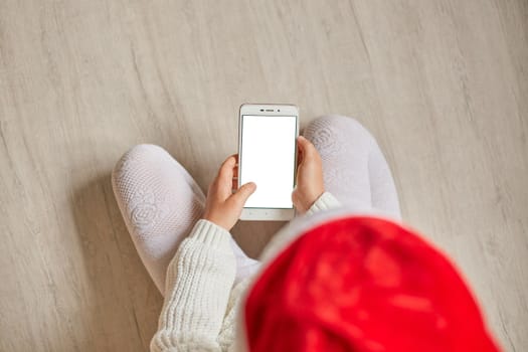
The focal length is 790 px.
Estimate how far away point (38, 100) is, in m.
1.104
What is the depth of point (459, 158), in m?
1.116
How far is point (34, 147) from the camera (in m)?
1.103
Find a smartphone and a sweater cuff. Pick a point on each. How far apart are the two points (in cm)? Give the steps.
Smartphone: pixel (268, 159), depth ≈ 100.1 cm
Sweater cuff: pixel (209, 233), depth ≈ 93.5 cm
Difference in the image plane ≈ 11.3 cm
Depth difference = 100.1 - 93.5 = 6.6 cm
Straight-line distance = √(difference in the image plane² + depth difference²) = √(11.3² + 6.6²) = 13.1 cm
